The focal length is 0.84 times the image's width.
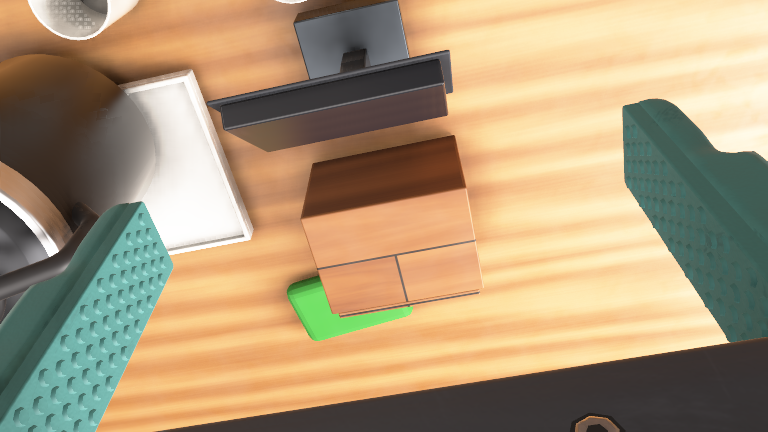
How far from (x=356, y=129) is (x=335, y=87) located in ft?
0.258

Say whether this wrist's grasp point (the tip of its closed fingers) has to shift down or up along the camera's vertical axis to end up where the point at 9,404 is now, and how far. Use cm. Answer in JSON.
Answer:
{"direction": "down", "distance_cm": 3.5}

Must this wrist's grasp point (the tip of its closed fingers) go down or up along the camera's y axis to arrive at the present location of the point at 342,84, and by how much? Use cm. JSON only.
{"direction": "up", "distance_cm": 8.0}

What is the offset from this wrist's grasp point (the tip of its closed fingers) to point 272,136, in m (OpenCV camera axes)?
(-0.081, -0.052, 0.321)

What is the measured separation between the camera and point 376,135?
2.297ft

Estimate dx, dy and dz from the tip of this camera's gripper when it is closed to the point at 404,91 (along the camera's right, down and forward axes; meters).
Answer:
(0.014, -0.074, 0.266)

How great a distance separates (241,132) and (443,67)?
0.145 metres

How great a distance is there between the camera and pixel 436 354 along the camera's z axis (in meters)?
0.864

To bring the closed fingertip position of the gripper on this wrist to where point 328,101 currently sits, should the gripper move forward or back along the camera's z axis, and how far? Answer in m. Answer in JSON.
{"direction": "forward", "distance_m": 0.271}

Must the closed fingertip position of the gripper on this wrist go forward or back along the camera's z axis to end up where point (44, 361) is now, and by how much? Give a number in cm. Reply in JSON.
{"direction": "back", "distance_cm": 4.4}

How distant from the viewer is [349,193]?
636mm

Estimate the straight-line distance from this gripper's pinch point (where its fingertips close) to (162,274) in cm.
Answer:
5.6

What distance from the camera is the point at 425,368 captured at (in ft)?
2.878

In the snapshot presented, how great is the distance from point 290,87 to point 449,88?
13.5 centimetres

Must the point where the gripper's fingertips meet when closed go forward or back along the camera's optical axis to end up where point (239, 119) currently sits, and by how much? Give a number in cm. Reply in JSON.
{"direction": "forward", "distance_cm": 27.8}

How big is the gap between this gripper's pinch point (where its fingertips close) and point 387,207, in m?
0.455

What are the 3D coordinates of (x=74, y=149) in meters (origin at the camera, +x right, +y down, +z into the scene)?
(-0.256, -0.055, 0.536)

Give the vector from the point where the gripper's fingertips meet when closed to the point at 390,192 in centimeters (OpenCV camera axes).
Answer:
(0.7, -1.7, 46.7)

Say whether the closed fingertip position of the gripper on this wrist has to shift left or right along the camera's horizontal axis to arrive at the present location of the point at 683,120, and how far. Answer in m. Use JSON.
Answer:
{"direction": "right", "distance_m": 0.060}

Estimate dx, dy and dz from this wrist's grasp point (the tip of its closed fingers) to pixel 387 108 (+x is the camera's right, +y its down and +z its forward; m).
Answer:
(0.003, -0.069, 0.298)
